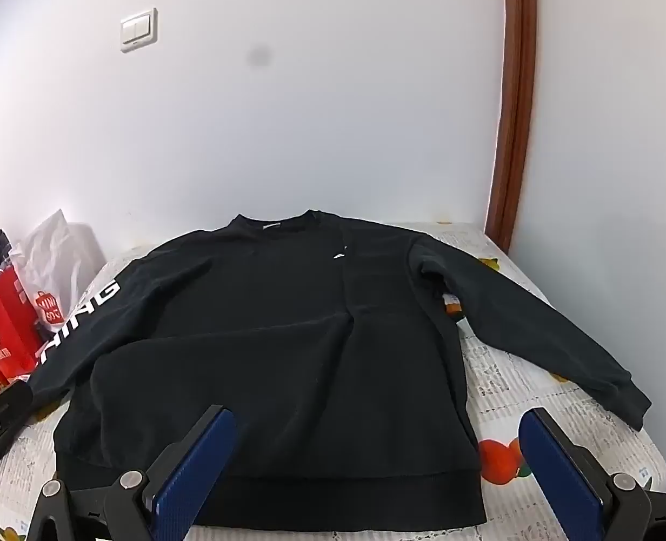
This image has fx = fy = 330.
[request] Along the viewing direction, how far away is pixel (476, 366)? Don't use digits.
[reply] Forty-one centimetres.
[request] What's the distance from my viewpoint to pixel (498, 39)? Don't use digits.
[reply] Fifty-six centimetres.
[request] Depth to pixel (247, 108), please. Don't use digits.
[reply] Sixty-two centimetres.
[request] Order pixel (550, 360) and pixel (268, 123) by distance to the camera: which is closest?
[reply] Pixel (550, 360).
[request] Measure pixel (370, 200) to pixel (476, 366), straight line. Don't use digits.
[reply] Forty-five centimetres.
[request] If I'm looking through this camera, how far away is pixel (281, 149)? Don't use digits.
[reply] Sixty-seven centimetres.
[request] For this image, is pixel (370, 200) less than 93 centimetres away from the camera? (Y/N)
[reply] Y.
